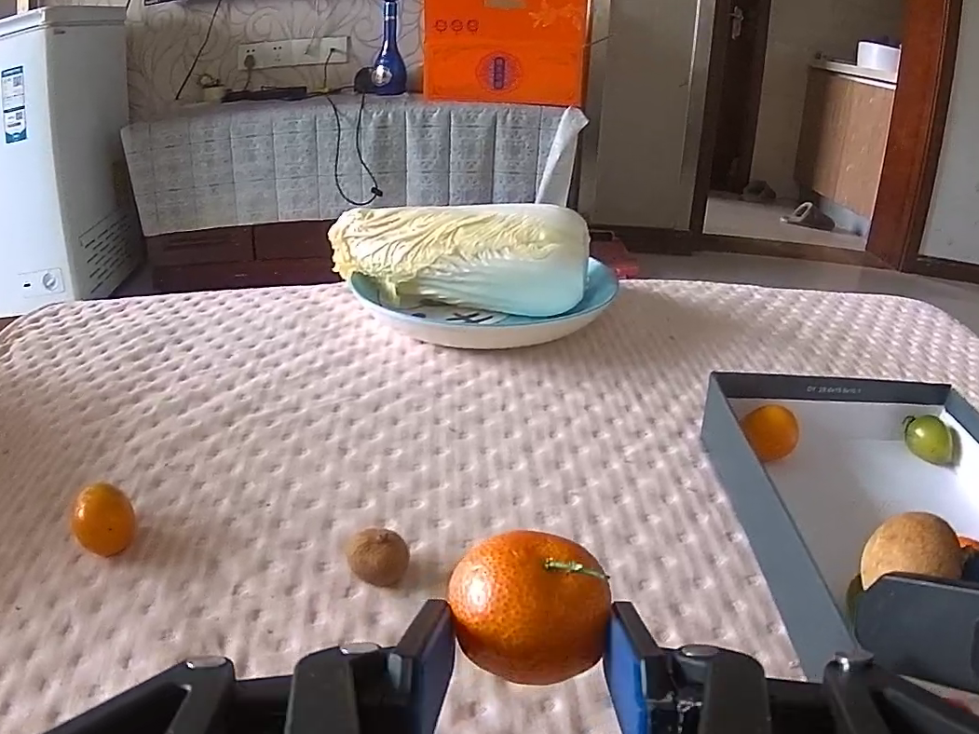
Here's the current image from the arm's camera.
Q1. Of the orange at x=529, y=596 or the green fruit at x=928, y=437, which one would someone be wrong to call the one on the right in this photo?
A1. the orange

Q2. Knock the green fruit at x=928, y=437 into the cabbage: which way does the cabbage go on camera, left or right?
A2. left

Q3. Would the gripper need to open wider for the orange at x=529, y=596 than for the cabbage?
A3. no

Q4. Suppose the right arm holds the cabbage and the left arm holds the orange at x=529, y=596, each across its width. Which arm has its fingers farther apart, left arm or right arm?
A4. right arm

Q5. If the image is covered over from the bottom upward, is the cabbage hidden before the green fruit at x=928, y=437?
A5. no

